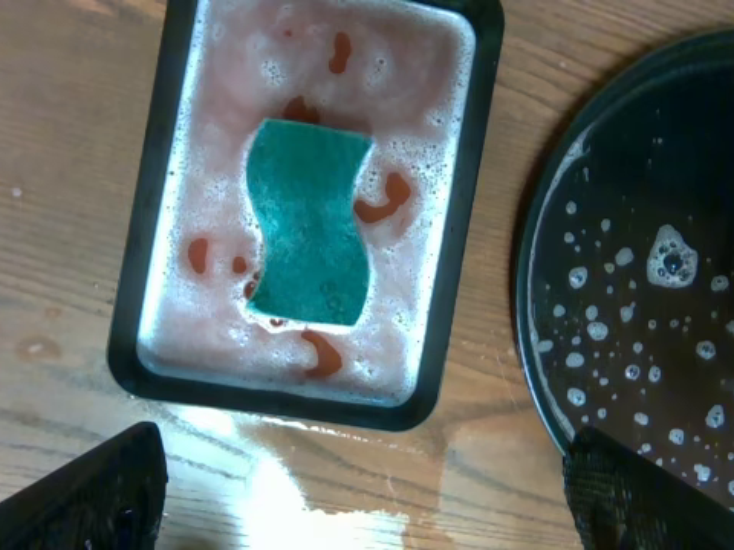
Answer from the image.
[request] In this picture, how far from the camera is the spot at pixel (32, 28)? Use cm. Just the number.
[reply] 28.6
[request] Report the depth value at the spot at pixel (457, 413). Use cm. Just the number.
[reply] 33.2
[request] For this image, determine the depth of the spot at pixel (425, 225). Use cm. Just the number.
[reply] 31.7
[request] Less than 57 cm between the lens and the spot at pixel (598, 153)? Yes or no?
[reply] yes
[request] How far would I have to move to get from the spot at pixel (32, 28) to the spot at pixel (598, 153) in a straight line? Use cm. Just the number.
[reply] 35.7
